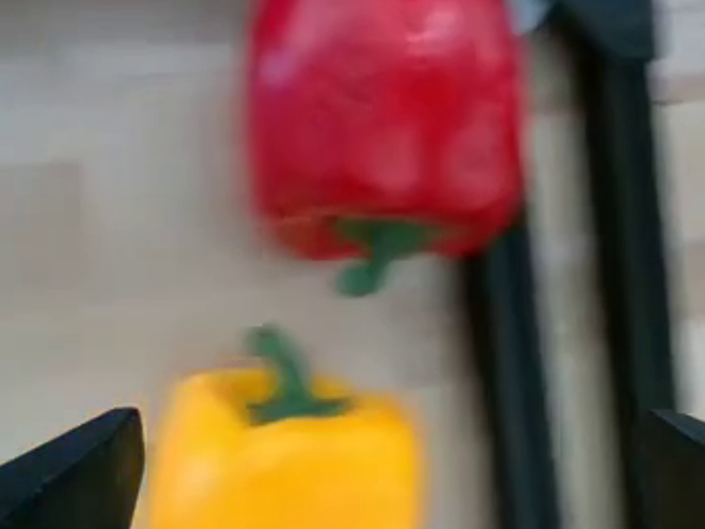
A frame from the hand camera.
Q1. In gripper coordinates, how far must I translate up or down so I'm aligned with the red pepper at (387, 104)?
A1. 0.051 m up

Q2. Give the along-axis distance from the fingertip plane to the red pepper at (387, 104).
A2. 0.080 m

